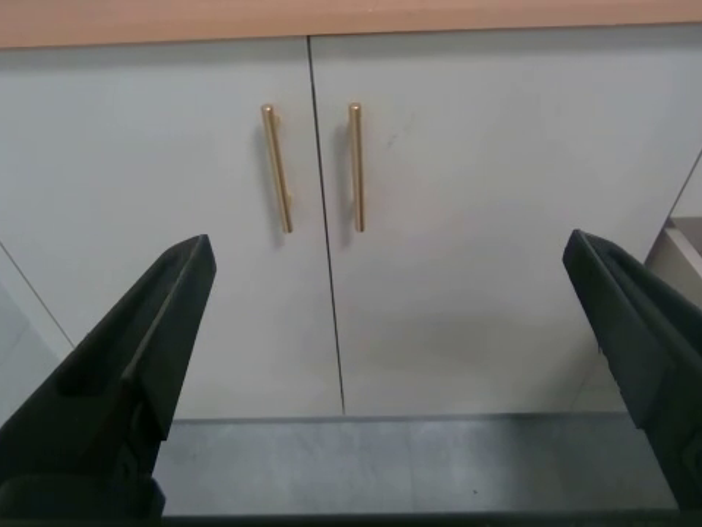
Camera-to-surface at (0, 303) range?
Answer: Looks like 60.1 cm.
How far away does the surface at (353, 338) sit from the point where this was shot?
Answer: I'd say 67.5 cm.
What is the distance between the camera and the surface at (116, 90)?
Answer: That's 42.4 cm.
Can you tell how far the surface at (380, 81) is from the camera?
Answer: Estimated at 42.1 cm.
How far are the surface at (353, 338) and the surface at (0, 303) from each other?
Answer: 45.7 cm
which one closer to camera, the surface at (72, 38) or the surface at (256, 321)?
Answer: The surface at (72, 38), by the look of it.
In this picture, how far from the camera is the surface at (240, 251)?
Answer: Looks like 56.1 cm.
